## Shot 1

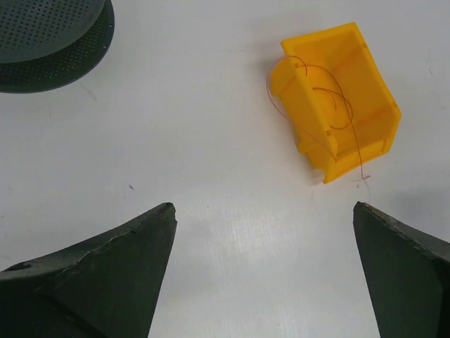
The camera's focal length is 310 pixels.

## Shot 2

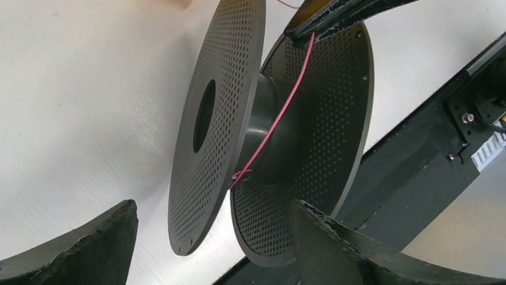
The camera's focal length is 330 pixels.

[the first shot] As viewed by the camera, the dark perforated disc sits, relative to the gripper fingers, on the left.
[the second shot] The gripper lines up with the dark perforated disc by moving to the right.
